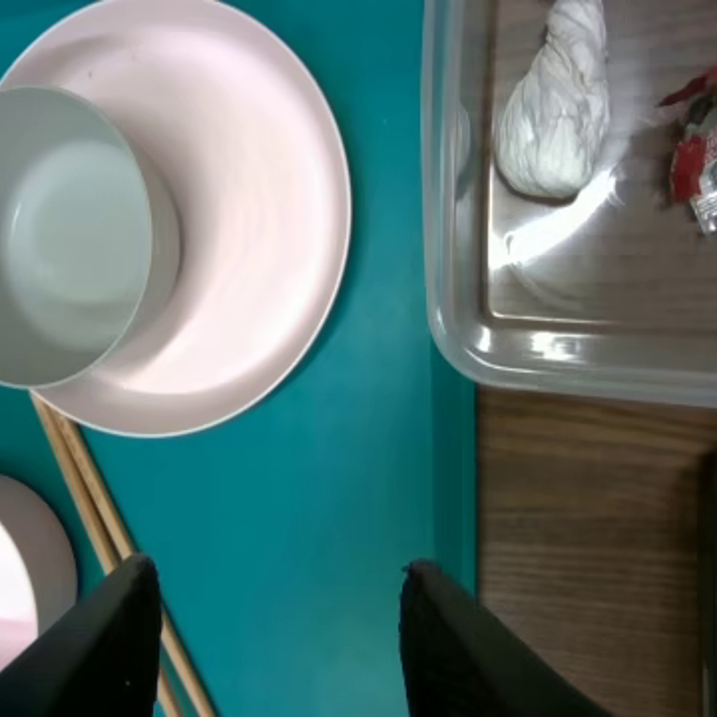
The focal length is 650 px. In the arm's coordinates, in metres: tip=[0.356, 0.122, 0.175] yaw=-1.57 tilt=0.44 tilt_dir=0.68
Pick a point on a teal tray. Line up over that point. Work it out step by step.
Teal tray: at (285, 506)
Spot straight below the gripper: (404, 403)
Error right in the image ≈ -0.050 m
Error up in the image ≈ -0.049 m
Image right, in the arm's axes = (cos(yaw), sin(yaw)) = (cos(-1.57), sin(-1.57)) = (0.001, -1.000)
Image up, in the arm's axes = (-sin(yaw), cos(yaw)) = (1.000, 0.001)
Move = error right × image right + error up × image up = -0.050 × (0.001, -1.000) + (-0.049) × (1.000, 0.001) = (-0.049, 0.050) m
Target = tip + move = (0.356, 0.122) + (-0.049, 0.050) = (0.307, 0.172) m
Length of the move = √((-0.049)² + 0.050²) = 0.070 m
Already lined up (within 0.02 m)? 0.070 ≥ 0.02, so no
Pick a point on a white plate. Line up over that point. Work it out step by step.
White plate: at (210, 96)
Spot straight below the gripper: (404, 403)
Error right in the image ≈ -0.085 m
Error up in the image ≈ 0.130 m
Image right, in the arm's axes = (cos(yaw), sin(yaw)) = (cos(-1.57), sin(-1.57)) = (0.001, -1.000)
Image up, in the arm's axes = (-sin(yaw), cos(yaw)) = (1.000, 0.001)
Move = error right × image right + error up × image up = -0.085 × (0.001, -1.000) + 0.130 × (1.000, 0.001) = (0.130, 0.085) m
Target = tip + move = (0.356, 0.122) + (0.130, 0.085) = (0.486, 0.207) m
Length of the move = √(0.130² + 0.085²) = 0.155 m
Already lined up (within 0.02 m)? 0.155 ≥ 0.02, so no
